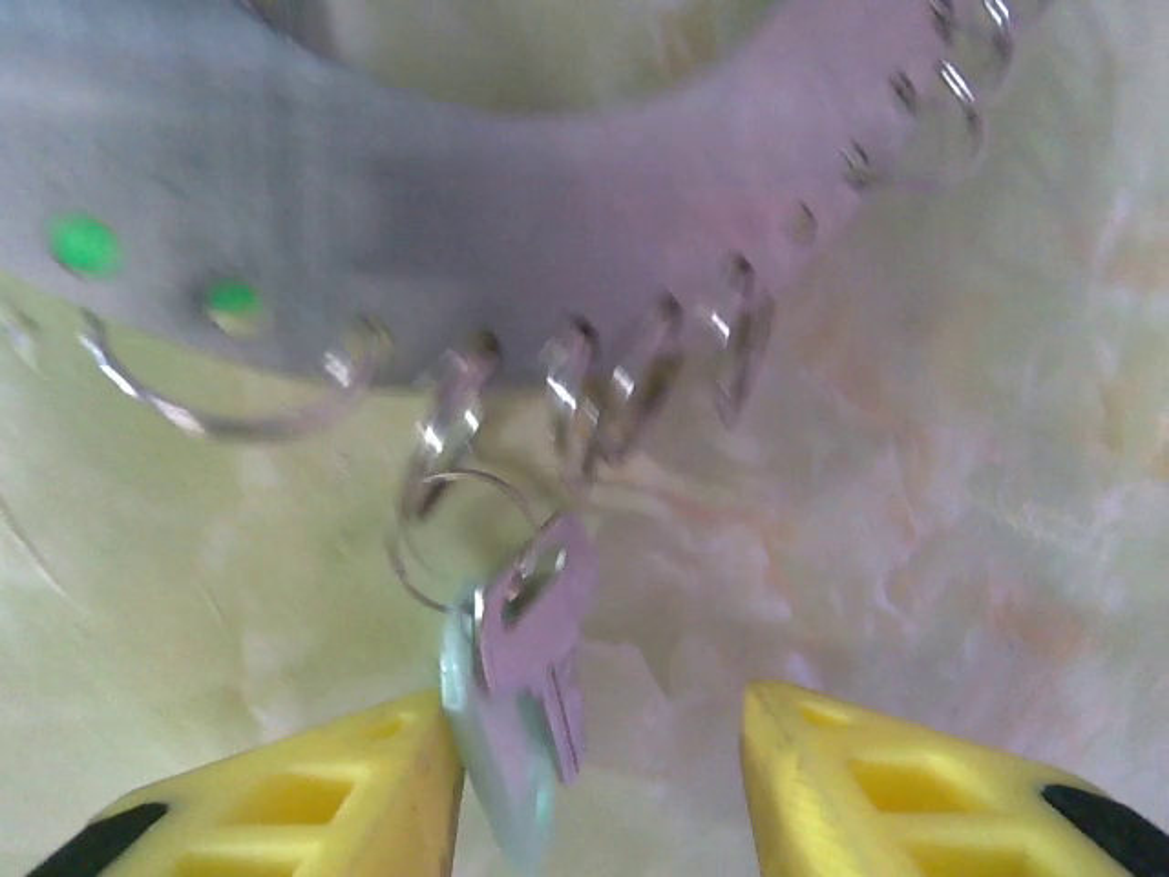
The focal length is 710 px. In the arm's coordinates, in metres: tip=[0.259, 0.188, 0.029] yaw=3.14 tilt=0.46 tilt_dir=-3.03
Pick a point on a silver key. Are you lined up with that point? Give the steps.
Silver key: pixel (530, 612)
Spot straight below the gripper: (560, 659)
Gap right in the picture ≈ -0.005 m
Gap up in the picture ≈ 0.011 m
Picture right, in the arm's axes = (cos(yaw), sin(yaw)) = (cos(3.14), sin(3.14)) = (-1.000, 0.002)
Picture up, in the arm's axes = (-sin(yaw), cos(yaw)) = (-0.002, -1.000)
Move = gap right × picture right + gap up × picture up = -0.005 × (-1.000, 0.002) + 0.011 × (-0.002, -1.000) = (0.005, -0.011) m
Target = tip + move = (0.259, 0.188) + (0.005, -0.011) = (0.264, 0.177) m
Distance to move = √(0.005² + (-0.011)²) = 0.012 m
Lined up (within 0.02 m)? 0.012 < 0.02, so yes
